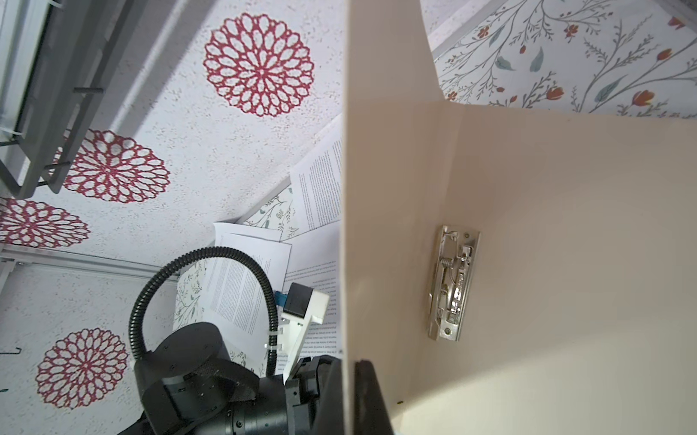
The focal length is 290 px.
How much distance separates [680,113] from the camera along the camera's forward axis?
0.813 feet

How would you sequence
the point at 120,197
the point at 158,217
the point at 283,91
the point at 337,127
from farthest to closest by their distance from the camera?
the point at 158,217 > the point at 120,197 > the point at 337,127 > the point at 283,91

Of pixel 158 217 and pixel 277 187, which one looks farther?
pixel 158 217

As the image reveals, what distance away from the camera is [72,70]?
28.8cm

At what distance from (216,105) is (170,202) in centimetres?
30.3

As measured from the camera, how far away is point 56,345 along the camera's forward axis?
28.17 inches

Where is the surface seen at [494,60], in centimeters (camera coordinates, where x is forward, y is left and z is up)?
(38.3, -19.8, 20.0)

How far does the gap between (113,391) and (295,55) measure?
34.98 inches

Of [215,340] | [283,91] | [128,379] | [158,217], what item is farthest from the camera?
[128,379]

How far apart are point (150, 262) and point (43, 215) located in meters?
0.289

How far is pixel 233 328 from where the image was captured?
635 millimetres

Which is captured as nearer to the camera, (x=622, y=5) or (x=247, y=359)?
(x=622, y=5)

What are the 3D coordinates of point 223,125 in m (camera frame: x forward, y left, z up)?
(0.548, 0.236, 0.163)

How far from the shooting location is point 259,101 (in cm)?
52.0

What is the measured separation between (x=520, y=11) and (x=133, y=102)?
59.9 centimetres

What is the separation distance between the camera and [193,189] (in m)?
0.674

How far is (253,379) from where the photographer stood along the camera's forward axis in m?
0.276

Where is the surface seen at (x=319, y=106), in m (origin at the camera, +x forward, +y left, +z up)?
(0.548, 0.054, 0.199)

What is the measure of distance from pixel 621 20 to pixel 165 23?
552 mm

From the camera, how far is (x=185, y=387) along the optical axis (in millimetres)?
233

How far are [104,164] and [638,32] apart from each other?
826mm

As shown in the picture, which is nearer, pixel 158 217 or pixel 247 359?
pixel 247 359

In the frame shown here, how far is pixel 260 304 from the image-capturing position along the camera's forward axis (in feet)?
1.929
